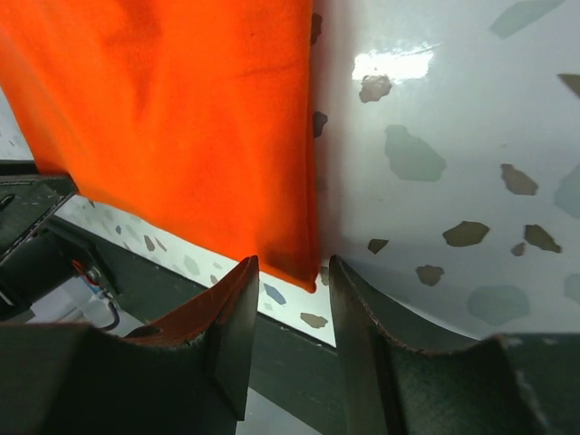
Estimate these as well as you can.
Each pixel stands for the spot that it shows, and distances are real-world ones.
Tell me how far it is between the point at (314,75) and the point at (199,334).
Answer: 7.9 cm.
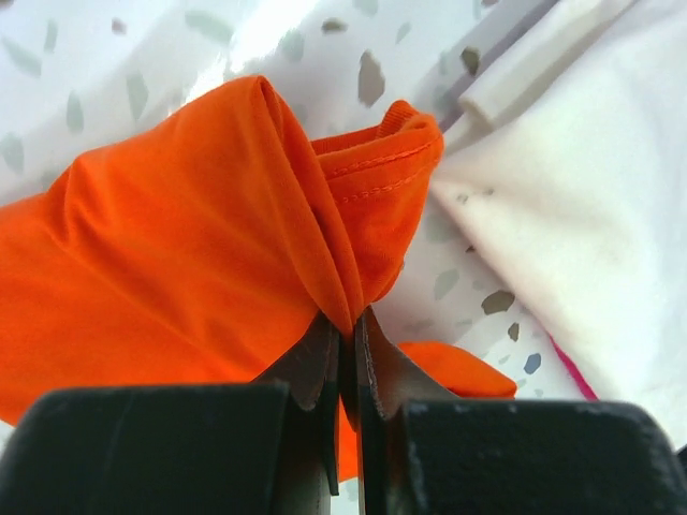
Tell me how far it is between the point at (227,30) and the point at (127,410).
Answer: 18.0 cm.
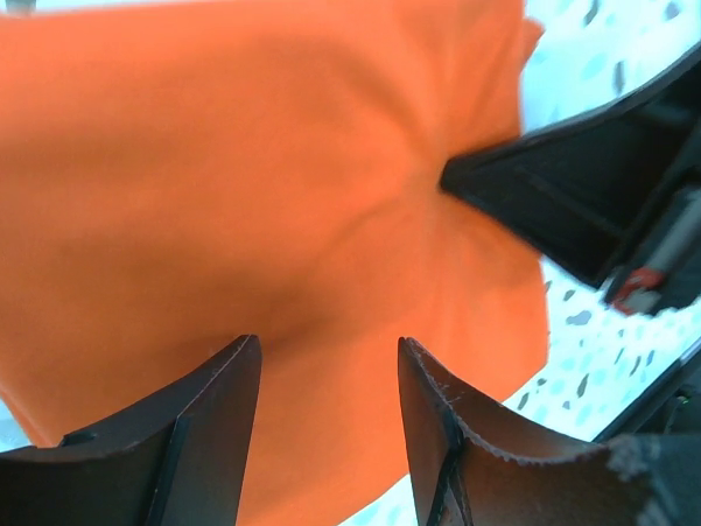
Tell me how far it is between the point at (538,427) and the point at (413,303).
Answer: 11.8 cm.
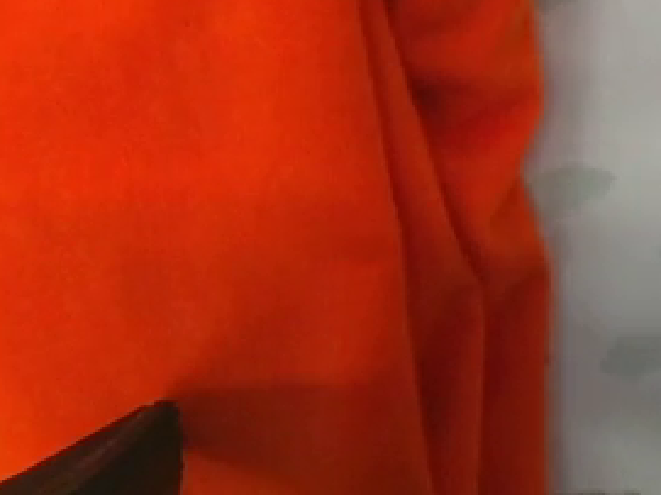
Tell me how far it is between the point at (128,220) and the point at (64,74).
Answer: 2.1 cm.
